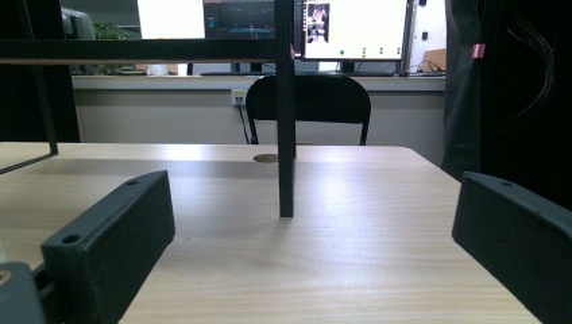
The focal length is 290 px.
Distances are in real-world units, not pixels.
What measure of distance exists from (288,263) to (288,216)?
0.230 feet

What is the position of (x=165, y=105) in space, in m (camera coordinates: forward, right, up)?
(1.556, -0.638, 0.295)

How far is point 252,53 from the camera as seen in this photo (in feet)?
0.780

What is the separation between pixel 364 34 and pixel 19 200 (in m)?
1.739

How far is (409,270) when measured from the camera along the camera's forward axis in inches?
8.09

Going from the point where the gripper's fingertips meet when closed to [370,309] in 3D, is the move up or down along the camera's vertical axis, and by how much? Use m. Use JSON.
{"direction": "down", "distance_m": 0.080}

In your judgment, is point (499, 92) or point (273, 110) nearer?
point (273, 110)

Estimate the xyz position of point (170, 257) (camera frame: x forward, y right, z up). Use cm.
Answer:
(22.0, -8.6, -7.2)

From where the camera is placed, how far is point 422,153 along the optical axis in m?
1.511

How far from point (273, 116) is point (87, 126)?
118.7 centimetres

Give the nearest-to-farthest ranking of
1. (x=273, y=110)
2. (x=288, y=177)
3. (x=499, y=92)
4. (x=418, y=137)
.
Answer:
1. (x=288, y=177)
2. (x=273, y=110)
3. (x=499, y=92)
4. (x=418, y=137)

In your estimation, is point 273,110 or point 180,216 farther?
point 273,110

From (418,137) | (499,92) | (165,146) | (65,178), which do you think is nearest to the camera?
(65,178)

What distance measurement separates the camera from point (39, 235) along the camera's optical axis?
0.254 meters

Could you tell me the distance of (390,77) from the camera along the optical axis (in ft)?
4.704

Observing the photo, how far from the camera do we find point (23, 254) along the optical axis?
228 mm

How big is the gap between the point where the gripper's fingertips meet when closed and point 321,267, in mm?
119

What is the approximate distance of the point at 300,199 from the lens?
323 mm

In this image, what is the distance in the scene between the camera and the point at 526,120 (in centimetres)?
106.8

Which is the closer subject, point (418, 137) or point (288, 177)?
point (288, 177)

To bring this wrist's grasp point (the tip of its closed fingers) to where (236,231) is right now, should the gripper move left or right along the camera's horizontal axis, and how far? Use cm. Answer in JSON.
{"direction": "left", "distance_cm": 5.1}

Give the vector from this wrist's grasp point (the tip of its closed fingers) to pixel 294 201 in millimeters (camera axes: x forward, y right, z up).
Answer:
(203, 1, -36)

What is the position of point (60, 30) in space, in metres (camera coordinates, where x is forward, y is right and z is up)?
(1.214, -0.938, 0.546)

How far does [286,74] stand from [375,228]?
0.154 metres

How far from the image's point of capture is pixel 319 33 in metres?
1.723

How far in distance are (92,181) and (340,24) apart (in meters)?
1.646

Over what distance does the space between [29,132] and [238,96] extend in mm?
936
